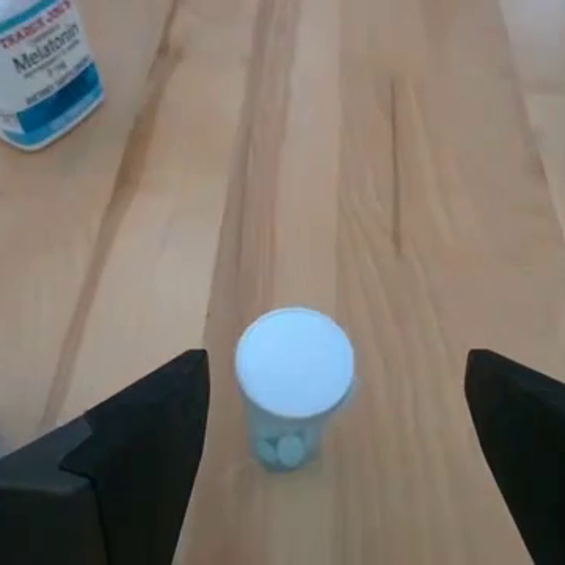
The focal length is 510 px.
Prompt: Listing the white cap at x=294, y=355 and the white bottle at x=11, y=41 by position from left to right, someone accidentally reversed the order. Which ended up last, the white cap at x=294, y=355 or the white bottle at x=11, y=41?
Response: The white bottle.

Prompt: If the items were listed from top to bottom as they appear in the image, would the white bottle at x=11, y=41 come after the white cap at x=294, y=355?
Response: No.

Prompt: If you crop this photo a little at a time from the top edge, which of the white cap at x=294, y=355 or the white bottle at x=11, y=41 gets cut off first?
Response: The white bottle.

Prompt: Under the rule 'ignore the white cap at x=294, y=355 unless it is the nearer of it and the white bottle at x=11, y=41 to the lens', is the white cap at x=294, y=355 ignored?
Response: No.

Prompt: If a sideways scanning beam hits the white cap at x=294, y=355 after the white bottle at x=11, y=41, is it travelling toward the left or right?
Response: Right.

